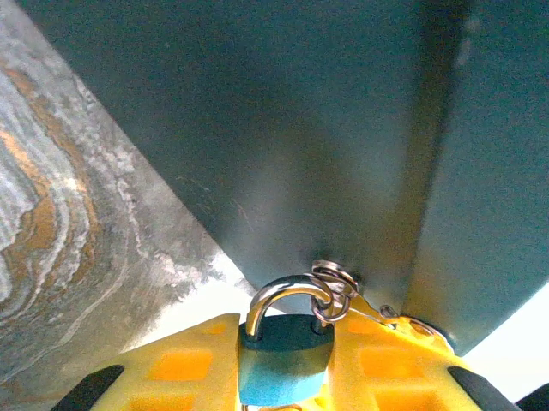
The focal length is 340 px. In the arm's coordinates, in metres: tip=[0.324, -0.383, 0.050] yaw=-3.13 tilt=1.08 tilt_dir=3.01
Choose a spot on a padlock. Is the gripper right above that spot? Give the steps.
Padlock: at (285, 350)
Where the gripper would land: (193, 290)
Gap right in the image ≈ -0.009 m, after correcting for the viewing angle (in raw pixels, the point is right of the landing spot)
Gap up in the image ≈ 0.008 m, after correcting for the viewing angle (in raw pixels, the point is below the landing spot)
Image right, in the arm's axes = (cos(yaw), sin(yaw)) = (cos(-3.13), sin(-3.13)) = (-1.000, -0.012)
Image up, in the arm's axes = (-sin(yaw), cos(yaw)) = (0.012, -1.000)
Move = gap right * image right + gap up * image up = -0.009 * (-1.000, -0.012) + 0.008 * (0.012, -1.000) = (0.009, -0.008) m
New position = tip + move = (0.324, -0.383) + (0.009, -0.008) = (0.333, -0.391) m
Distance to move = sqrt(0.009^2 + (-0.008)^2) = 0.012 m
Lined up (within 0.02 m)? 0.012 < 0.02, so yes
